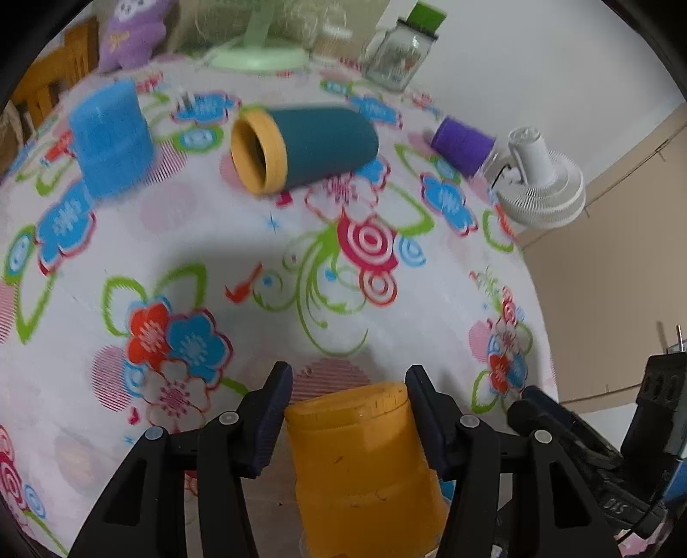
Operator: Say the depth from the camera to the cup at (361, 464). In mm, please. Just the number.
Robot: 78
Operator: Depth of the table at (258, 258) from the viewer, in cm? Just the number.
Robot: 16.4
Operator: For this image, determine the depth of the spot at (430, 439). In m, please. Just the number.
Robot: 0.074
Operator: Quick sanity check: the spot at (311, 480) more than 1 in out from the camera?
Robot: yes
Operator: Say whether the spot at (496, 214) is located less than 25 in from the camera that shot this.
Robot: yes
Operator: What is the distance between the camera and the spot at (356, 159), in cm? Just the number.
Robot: 19.3
